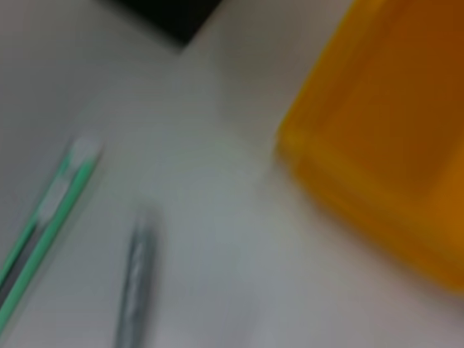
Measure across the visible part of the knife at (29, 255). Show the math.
Physical size ≈ 1.7 cm
Edges: (13, 246), (41, 262)
Apparent size = √((41 − 13)² + (262 − 246)²) = 32 px
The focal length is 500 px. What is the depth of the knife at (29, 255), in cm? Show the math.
Distance from the camera = focal length × physical size / apparent size = 500 × 1.7 / 32 = 26.6 cm
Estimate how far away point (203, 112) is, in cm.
29.5
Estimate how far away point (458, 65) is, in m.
0.307
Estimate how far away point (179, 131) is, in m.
0.291
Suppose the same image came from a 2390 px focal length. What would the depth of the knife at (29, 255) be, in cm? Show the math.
Distance from the camera = focal length × physical size / apparent size = 2390 × 1.7 / 32 = 127.0 cm
